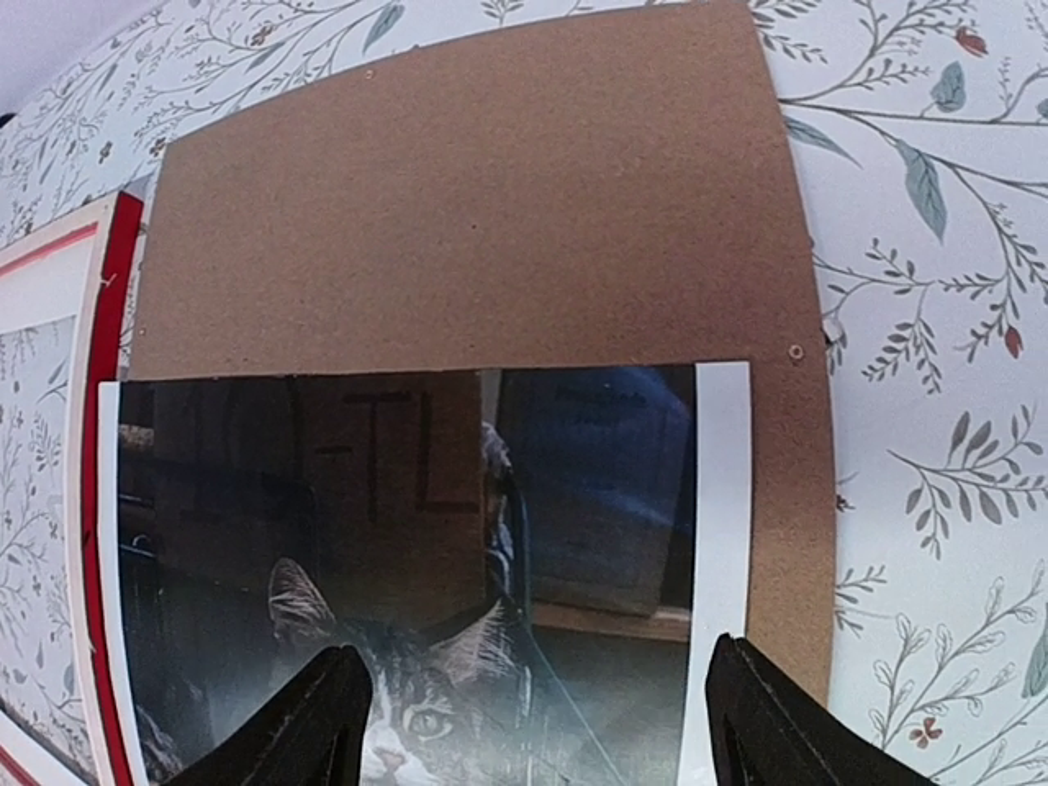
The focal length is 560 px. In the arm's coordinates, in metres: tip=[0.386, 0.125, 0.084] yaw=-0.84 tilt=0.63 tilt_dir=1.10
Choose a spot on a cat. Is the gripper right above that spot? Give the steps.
Cat: at (431, 736)
Going straight down, the gripper lands at: (595, 591)
Gap right in the picture ≈ -0.058 m
Gap up in the picture ≈ -0.059 m
Picture right, in the arm's axes = (cos(yaw), sin(yaw)) = (cos(-0.84), sin(-0.84)) = (0.667, -0.745)
Picture up, in the arm's axes = (-sin(yaw), cos(yaw)) = (0.745, 0.667)
Move = gap right × picture right + gap up × picture up = -0.058 × (0.667, -0.745) + (-0.059) × (0.745, 0.667) = (-0.083, 0.004) m
Target = tip + move = (0.386, 0.125) + (-0.083, 0.004) = (0.303, 0.129) m
Distance to move = √((-0.083)² + 0.004²) = 0.083 m
Lined up (within 0.02 m)? 0.083 ≥ 0.02, so no
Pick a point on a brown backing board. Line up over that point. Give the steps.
Brown backing board: at (551, 192)
Going straight down, the gripper lands at: (595, 591)
Gap right in the picture ≈ -0.010 m
Gap up in the picture ≈ 0.131 m
Picture right, in the arm's axes = (cos(yaw), sin(yaw)) = (cos(-0.84), sin(-0.84)) = (0.667, -0.745)
Picture up, in the arm's axes = (-sin(yaw), cos(yaw)) = (0.745, 0.667)
Move = gap right × picture right + gap up × picture up = -0.010 × (0.667, -0.745) + 0.131 × (0.745, 0.667) = (0.091, 0.095) m
Target = tip + move = (0.386, 0.125) + (0.091, 0.095) = (0.477, 0.220) m
Distance to move = √(0.091² + 0.095²) = 0.132 m
Lined up before moving (within 0.02 m)? 0.132 ≥ 0.02, so no
